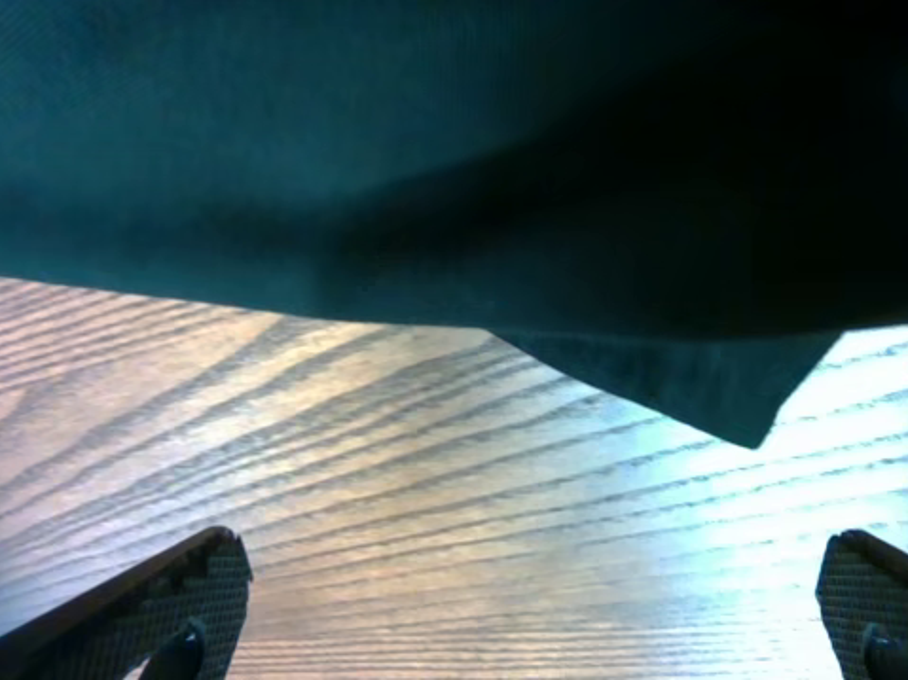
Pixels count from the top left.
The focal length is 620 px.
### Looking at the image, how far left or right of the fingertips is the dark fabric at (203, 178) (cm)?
7.2 left

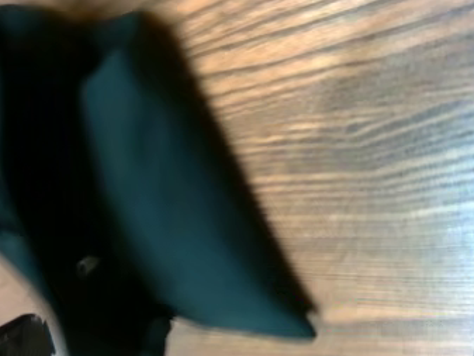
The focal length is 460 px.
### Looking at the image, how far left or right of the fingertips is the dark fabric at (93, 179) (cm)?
8.5 left

